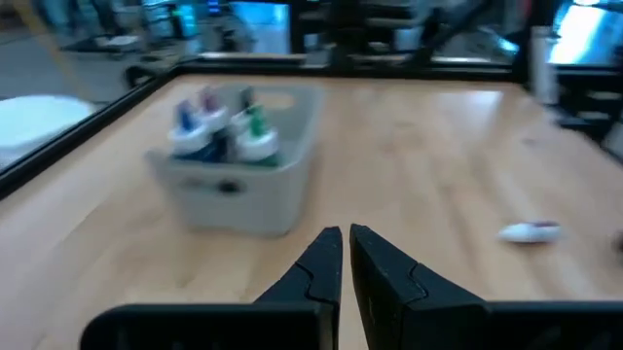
Prompt: Which way does the white cap at <189, 141> need to move, left or right, to be horizontally centred in the photo?
(A) right
(B) left
Response: A

Prompt: As the picture shows it, must the light grey plastic tray at <245, 198> be moved right or left so that it lines up with the unmoving gripper?
(A) left
(B) right
Response: B

Prompt: in the picture, is the white cap at <189, 141> down or up relative to the light grey plastic tray at <245, 198>?
(A) down
(B) up
Response: B

